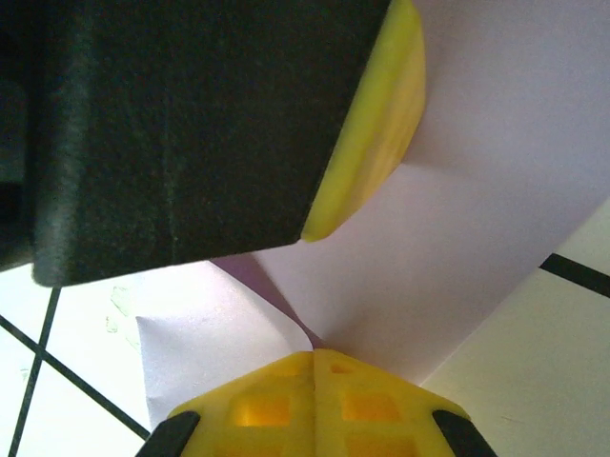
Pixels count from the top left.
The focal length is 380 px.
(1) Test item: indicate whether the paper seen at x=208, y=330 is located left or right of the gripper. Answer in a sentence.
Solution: Measured against the claw, the paper seen at x=208, y=330 lies left.
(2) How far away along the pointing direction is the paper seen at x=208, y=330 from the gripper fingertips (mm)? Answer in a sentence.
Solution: To be level with the paper seen at x=208, y=330, the gripper must still advance 16 millimetres.
